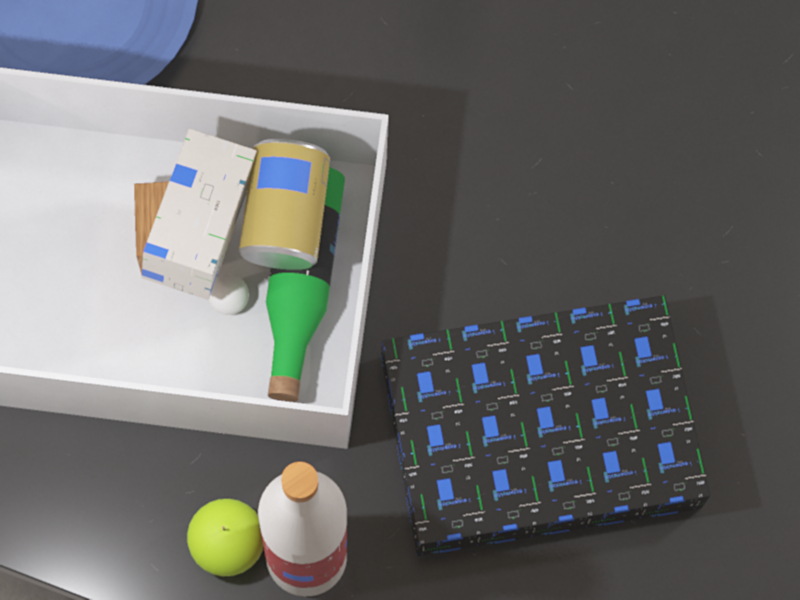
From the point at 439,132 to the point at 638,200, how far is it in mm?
213

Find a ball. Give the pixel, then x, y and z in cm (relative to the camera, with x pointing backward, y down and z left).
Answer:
(229, 294), at (-203.7, -0.5, 16.5)

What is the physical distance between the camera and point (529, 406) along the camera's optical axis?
6.546ft

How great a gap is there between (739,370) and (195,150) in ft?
1.878

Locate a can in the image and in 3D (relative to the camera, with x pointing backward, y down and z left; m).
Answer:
[285,204], at (-1.965, -0.089, 0.107)

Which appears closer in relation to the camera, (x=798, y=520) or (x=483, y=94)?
(x=798, y=520)

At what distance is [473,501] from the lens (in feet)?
6.444

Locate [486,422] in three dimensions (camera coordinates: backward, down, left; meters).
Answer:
(-1.989, 0.116, -0.082)

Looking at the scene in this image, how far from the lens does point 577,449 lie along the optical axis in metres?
1.983

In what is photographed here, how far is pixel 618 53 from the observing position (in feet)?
7.137

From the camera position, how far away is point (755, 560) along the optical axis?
2.007 meters

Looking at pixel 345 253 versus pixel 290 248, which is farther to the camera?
pixel 345 253

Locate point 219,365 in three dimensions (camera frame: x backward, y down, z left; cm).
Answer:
(-205.4, 6.4, 17.6)

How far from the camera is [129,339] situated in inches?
81.12

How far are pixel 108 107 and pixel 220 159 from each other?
0.522 feet

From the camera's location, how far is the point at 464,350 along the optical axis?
2012 millimetres

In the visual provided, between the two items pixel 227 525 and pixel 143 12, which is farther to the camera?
pixel 143 12

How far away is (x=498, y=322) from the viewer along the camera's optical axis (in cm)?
202.1

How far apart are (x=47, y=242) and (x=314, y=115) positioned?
11.83 inches
